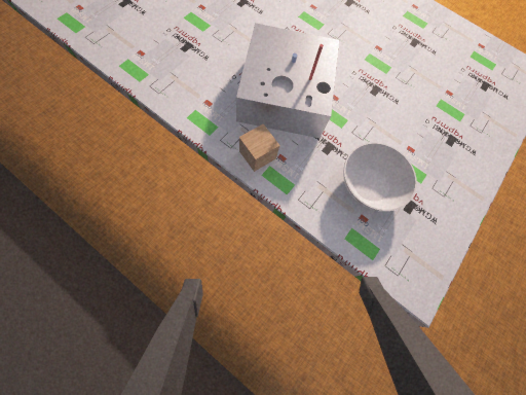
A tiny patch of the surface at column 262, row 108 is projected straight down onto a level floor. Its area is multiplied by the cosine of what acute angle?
89°
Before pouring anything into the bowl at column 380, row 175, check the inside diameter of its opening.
11.0 cm
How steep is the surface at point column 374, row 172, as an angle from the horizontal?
2°
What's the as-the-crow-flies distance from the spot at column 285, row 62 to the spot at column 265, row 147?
15.2 cm
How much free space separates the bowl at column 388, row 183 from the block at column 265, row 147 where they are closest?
10.4 cm
